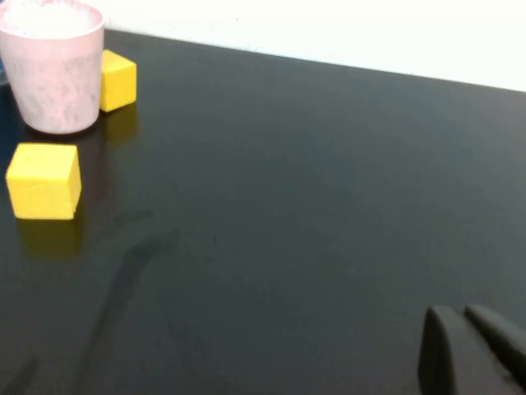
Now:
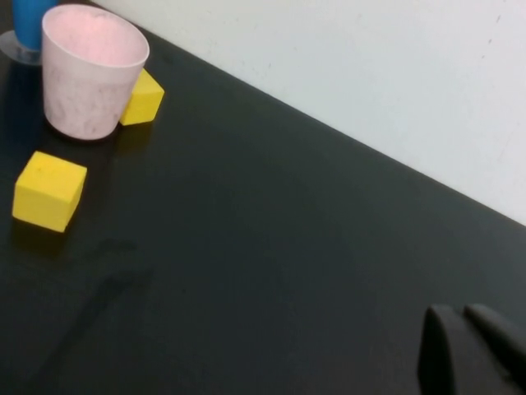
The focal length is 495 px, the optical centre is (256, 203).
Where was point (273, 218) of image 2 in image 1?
[288, 156]
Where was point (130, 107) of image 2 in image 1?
[106, 89]
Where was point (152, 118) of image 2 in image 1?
[134, 99]
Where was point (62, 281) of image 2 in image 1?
[86, 264]
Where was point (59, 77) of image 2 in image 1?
[22, 69]
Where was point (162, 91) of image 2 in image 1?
[133, 65]
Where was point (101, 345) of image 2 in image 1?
[146, 313]
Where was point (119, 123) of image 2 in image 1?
[101, 109]
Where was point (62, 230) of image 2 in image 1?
[72, 217]
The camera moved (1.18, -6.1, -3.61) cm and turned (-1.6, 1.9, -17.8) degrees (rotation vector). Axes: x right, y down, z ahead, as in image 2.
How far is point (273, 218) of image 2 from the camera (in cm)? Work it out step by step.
Same point in image 1: (288, 156)
Lens distortion: small
Corrected for the turn = (288, 156) rotated by (1.6, -1.9, 17.8) degrees = (287, 152)
Disparity in y = 152 - 218 = -66 px
Pixels from centre = 152 - 203 = -51 px
Depth = (focal length * move down - pixels from centre * move ahead) / disparity = (495 * (-6.1) - (-51) * (-3.61)) / (-66) = (-3019.5 - 184.11) / (-66) = -3203.61 / (-66) = 48.5 cm
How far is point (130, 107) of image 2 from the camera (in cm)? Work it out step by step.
Same point in image 1: (106, 89)
Lens distortion: small
Corrected for the turn = (106, 89) rotated by (1.6, -1.9, 17.8) degrees = (132, 30)
Disparity in y = 30 - 107 = -77 px
Pixels from centre = 30 - 203 = -173 px
Depth = (focal length * move down - pixels from centre * move ahead) / disparity = (495 * (-6.1) - (-173) * (-3.61)) / (-77) = (-3019.5 - 624.53) / (-77) = -3644.03 / (-77) = 47.3 cm
